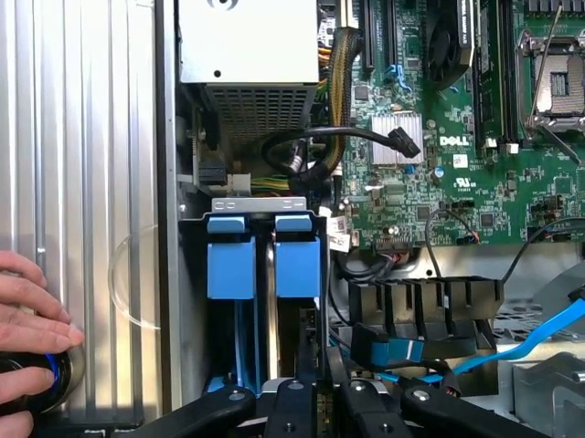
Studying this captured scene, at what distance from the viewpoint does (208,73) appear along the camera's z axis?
16.0cm

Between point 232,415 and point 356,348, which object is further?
point 356,348

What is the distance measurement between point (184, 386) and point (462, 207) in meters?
0.269

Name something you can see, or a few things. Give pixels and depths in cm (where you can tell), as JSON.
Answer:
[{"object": "green motherboard", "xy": [456, 155], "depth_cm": 31.9}, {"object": "blue data cable", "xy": [512, 352]}, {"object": "disk", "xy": [298, 265], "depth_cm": 17.0}, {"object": "grey power-supply box", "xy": [246, 46], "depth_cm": 16.2}]

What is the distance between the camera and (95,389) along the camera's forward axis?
0.319m

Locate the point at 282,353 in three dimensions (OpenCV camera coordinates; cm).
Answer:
(-0.4, 6.4, 17.5)

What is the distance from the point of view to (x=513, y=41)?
0.320 m

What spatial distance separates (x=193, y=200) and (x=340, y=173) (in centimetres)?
12.0

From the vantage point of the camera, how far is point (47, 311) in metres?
0.294

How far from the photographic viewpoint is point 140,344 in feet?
1.058

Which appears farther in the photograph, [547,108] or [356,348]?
[547,108]

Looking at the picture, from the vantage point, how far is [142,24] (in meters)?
0.329

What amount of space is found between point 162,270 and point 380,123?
22.8 cm

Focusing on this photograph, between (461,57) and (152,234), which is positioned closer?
(461,57)

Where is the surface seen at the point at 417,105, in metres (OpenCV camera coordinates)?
(0.112, -0.105, 0.318)

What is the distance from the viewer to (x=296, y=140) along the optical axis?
12.24 inches

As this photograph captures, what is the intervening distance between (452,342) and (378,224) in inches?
6.54

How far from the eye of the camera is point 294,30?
6.43 inches
